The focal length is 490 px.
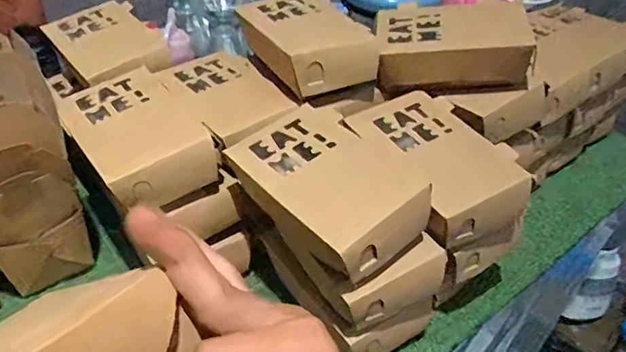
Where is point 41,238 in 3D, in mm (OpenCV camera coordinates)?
(-236, 54, 429)

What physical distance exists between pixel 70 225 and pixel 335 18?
32.0 cm

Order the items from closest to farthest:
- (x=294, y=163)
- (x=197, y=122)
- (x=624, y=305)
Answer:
(x=294, y=163) → (x=197, y=122) → (x=624, y=305)

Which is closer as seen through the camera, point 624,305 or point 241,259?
point 241,259

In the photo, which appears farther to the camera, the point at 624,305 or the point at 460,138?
the point at 624,305

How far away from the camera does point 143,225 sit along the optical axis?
0.616 ft

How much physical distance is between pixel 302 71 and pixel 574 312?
1043 millimetres

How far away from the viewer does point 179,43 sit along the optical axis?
577mm

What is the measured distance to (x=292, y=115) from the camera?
0.44 m

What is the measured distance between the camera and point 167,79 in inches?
19.28

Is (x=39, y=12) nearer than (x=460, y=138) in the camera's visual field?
No

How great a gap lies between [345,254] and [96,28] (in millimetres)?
407

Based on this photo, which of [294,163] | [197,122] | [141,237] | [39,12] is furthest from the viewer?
[39,12]

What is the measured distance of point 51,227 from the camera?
17.05 inches

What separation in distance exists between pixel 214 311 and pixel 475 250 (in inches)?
11.21

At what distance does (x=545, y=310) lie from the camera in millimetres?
1210

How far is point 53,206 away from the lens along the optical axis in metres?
0.43

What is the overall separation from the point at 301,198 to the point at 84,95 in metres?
0.25

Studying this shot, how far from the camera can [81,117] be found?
17.09 inches

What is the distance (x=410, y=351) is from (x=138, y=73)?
1.207 ft

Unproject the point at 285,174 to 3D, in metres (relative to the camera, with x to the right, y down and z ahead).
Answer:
(-0.021, -0.001, 0.378)

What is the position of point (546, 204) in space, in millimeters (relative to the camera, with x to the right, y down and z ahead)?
(291, 35, 614)

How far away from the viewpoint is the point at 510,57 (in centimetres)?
46.6
